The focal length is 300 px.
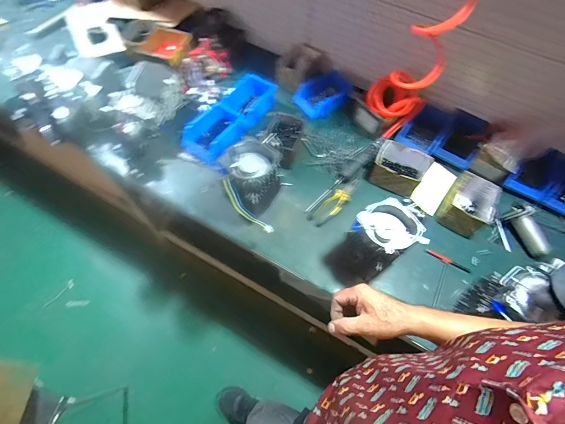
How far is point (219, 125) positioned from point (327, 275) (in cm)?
60.3

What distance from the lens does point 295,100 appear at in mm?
1059

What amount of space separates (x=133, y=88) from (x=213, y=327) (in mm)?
1028

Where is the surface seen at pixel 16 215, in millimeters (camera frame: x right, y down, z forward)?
(-1350, 16, 1569)

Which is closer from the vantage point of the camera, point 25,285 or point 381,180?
point 381,180

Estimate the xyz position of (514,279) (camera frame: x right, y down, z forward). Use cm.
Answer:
(46.5, 13.5, 57.5)

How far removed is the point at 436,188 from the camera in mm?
1013

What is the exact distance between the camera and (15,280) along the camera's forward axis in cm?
152.8

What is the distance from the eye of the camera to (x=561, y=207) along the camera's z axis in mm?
878

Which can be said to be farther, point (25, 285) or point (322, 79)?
point (25, 285)

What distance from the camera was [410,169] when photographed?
0.943 m

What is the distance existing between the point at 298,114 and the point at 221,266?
31.27 inches

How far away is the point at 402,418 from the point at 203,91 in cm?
110.6

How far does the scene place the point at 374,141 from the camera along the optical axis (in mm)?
969

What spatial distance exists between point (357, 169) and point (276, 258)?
0.386 metres

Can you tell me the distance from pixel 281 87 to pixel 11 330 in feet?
5.374

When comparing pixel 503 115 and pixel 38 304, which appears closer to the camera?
pixel 503 115

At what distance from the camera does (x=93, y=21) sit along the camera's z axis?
1.169 meters

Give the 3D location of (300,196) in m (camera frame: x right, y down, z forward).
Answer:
(0.056, -0.047, 0.912)

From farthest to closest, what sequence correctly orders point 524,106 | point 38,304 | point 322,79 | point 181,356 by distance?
1. point 38,304
2. point 181,356
3. point 322,79
4. point 524,106

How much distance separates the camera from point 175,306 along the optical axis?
4.712 feet

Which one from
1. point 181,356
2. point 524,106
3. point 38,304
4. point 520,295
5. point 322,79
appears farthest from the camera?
point 38,304

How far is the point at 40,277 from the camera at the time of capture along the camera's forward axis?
1.537m
